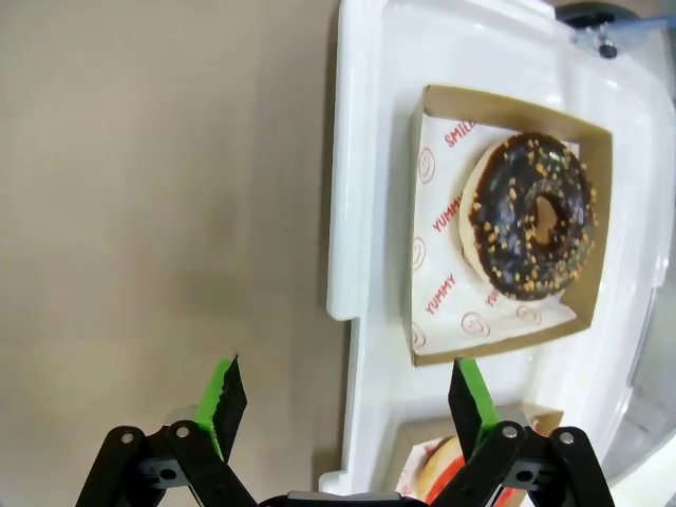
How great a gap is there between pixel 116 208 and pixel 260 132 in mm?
78

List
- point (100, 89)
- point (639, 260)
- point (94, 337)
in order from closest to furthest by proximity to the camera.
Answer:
point (100, 89) < point (94, 337) < point (639, 260)

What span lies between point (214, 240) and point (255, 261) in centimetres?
2.2

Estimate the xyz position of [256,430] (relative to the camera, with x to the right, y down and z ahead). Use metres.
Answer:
(-0.048, 0.098, 0.203)

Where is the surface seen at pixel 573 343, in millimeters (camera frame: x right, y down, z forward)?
(185, 65, 258)

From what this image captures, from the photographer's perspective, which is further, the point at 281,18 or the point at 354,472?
the point at 354,472

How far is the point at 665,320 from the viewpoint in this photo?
256mm

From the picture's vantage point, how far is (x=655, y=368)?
0.861ft

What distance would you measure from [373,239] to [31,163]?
177mm

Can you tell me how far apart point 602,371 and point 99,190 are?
1.317 ft

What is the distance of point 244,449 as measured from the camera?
0.20 metres

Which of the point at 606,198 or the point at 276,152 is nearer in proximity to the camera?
the point at 276,152

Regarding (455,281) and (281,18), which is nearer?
(281,18)

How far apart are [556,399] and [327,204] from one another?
0.815ft

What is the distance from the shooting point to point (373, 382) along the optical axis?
0.665ft

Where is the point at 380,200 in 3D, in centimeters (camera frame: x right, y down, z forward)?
(2.0, -2.9, 17.9)

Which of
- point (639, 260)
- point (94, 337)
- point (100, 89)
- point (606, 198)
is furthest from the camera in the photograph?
point (639, 260)

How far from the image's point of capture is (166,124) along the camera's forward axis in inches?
6.17

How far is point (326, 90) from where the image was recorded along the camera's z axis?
173 mm

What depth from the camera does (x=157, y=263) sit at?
17.0 cm

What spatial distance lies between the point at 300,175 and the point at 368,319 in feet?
0.26

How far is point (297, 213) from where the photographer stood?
0.18 metres

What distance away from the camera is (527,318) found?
0.726 ft
